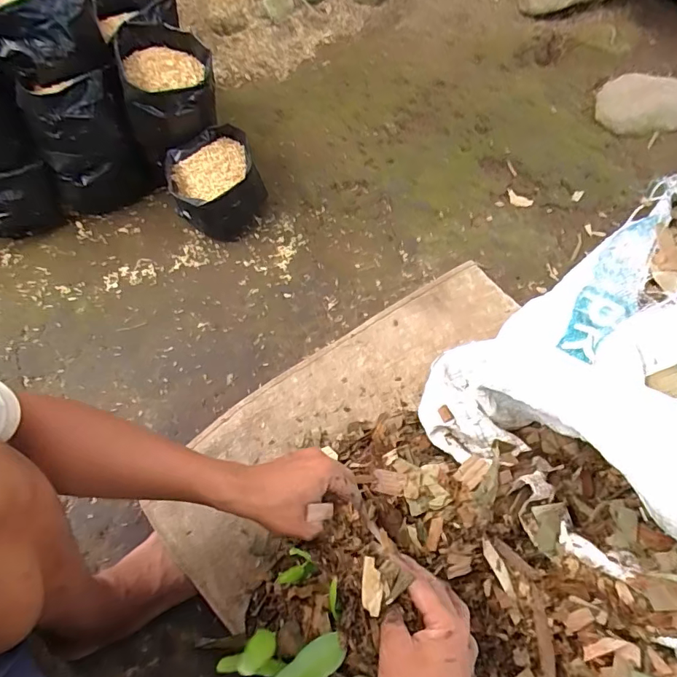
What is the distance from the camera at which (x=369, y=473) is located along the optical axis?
57.1cm

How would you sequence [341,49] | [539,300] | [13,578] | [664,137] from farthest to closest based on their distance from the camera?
[341,49]
[664,137]
[539,300]
[13,578]

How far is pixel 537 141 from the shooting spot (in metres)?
0.915

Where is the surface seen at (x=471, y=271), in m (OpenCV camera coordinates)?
(0.220, -0.111, 0.781)

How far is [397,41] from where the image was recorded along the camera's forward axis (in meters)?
1.072

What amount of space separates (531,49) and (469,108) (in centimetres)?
25.1

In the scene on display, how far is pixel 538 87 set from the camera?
0.996m

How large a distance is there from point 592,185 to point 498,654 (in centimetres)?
79.0

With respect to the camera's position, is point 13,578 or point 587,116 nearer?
point 13,578

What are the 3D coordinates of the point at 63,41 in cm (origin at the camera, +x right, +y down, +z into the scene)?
(-41.2, -44.2, 70.0)

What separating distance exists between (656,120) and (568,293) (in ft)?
1.902

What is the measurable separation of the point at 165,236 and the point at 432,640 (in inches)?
29.37

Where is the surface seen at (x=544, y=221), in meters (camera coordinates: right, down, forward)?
(0.370, -0.209, 0.849)

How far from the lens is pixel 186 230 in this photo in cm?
84.1

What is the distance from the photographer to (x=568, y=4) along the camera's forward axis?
3.608ft

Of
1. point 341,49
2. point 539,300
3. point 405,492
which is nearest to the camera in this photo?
point 405,492

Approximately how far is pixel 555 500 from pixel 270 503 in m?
0.307

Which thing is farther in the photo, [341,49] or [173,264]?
[341,49]

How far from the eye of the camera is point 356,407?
66.2 cm

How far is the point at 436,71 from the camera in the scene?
3.364 ft

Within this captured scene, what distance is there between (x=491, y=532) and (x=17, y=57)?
0.925m

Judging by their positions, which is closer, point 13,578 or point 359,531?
point 13,578

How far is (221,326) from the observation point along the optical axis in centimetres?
73.6
